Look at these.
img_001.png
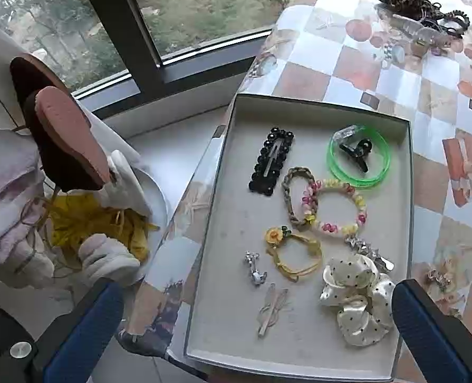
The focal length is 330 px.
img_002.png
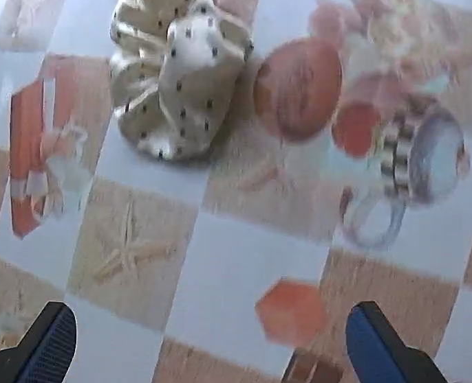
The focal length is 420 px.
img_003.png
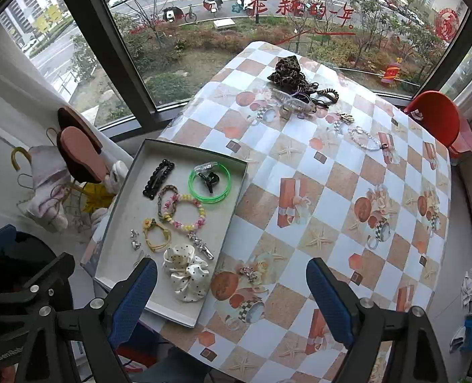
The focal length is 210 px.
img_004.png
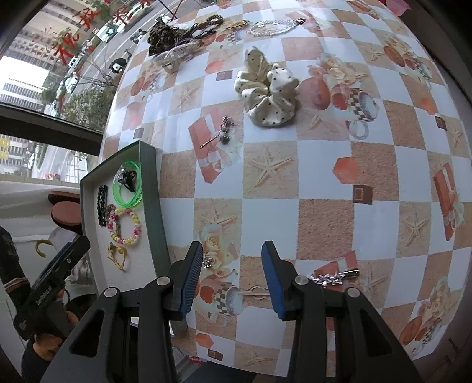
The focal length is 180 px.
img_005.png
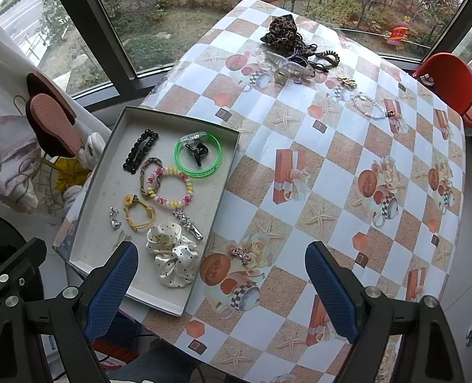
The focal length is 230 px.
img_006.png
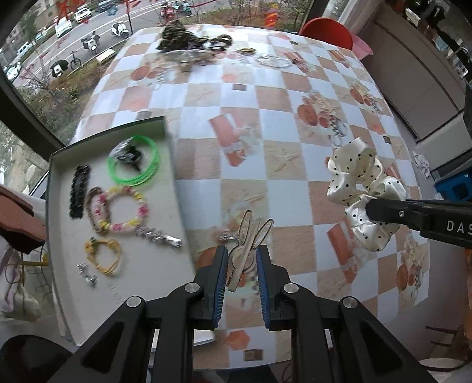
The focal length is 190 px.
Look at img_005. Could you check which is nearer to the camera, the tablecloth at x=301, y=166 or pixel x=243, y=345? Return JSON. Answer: {"estimate": "pixel x=243, y=345"}
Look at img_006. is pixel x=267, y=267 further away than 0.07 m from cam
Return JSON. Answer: {"estimate": true}
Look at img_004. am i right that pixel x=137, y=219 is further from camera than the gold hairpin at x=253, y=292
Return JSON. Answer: {"estimate": true}
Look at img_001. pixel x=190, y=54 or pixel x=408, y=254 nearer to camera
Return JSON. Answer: {"estimate": "pixel x=408, y=254"}
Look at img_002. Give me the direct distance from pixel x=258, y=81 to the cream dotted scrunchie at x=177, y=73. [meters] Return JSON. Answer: {"estimate_m": 0.046}
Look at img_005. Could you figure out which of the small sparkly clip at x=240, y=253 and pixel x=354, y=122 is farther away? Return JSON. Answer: {"estimate": "pixel x=354, y=122"}
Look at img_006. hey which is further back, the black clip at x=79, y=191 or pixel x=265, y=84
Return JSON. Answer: {"estimate": "pixel x=265, y=84"}
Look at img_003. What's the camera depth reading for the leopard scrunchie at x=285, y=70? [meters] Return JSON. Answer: {"estimate_m": 0.427}
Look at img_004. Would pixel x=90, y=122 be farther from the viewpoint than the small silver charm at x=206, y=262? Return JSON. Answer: {"estimate": true}
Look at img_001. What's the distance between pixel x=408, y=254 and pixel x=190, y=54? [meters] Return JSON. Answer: {"estimate_m": 0.846}
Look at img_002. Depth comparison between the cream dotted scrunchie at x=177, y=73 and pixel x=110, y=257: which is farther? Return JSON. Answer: {"estimate": "pixel x=110, y=257"}
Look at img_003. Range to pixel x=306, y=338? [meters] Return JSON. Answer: {"estimate_m": 0.281}
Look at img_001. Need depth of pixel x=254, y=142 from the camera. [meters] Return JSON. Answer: {"estimate_m": 0.380}
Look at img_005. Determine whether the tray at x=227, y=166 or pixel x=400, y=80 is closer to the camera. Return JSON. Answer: {"estimate": "tray at x=227, y=166"}
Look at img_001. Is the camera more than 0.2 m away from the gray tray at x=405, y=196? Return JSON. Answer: {"estimate": true}
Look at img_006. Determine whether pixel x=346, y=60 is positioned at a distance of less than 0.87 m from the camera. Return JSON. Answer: {"estimate": true}
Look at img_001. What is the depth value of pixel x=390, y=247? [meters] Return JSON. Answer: {"estimate_m": 0.327}
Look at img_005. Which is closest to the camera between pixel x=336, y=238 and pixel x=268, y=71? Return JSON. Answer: {"estimate": "pixel x=336, y=238"}
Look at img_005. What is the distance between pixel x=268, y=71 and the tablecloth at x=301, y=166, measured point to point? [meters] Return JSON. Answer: {"estimate_m": 0.211}
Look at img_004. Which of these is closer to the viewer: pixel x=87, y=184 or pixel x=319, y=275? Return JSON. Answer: {"estimate": "pixel x=319, y=275"}
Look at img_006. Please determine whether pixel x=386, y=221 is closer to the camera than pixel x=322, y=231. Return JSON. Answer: {"estimate": true}
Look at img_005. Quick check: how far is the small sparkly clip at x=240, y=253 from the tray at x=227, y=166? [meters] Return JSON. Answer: {"estimate_m": 0.139}
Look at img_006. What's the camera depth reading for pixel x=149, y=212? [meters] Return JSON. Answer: {"estimate_m": 0.229}
